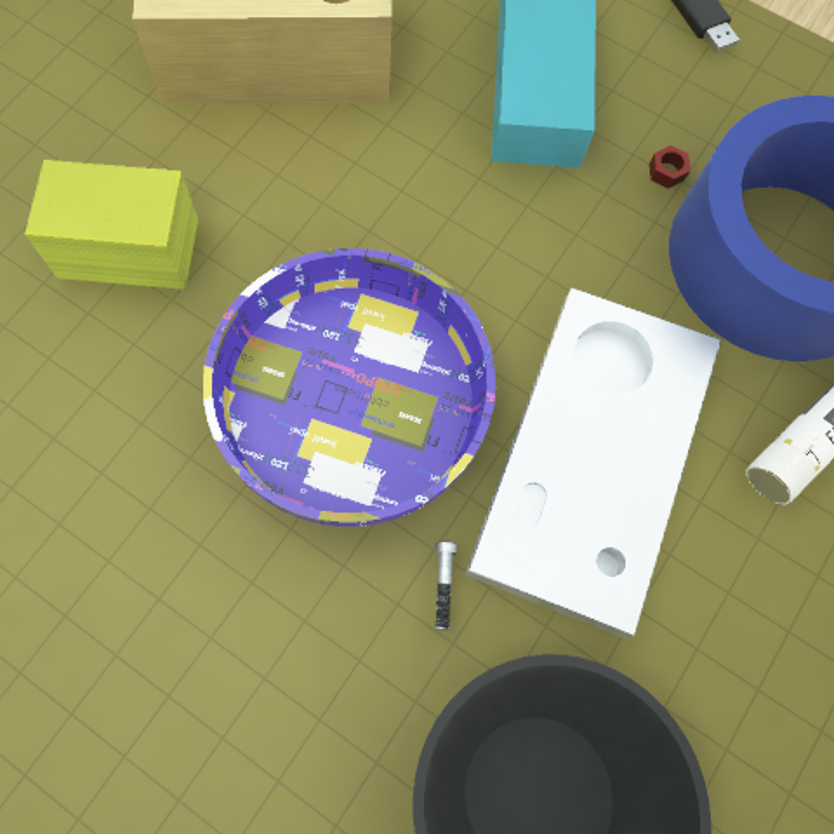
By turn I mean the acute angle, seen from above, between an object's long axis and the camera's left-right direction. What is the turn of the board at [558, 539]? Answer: About 69°
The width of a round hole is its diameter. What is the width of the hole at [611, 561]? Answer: About 0.012 metres
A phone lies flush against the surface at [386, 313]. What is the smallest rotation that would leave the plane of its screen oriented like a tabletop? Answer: About 0°
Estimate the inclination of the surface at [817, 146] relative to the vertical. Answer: About 0°
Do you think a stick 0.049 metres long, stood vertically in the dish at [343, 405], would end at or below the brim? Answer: No
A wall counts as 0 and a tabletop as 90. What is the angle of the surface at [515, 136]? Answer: About 0°
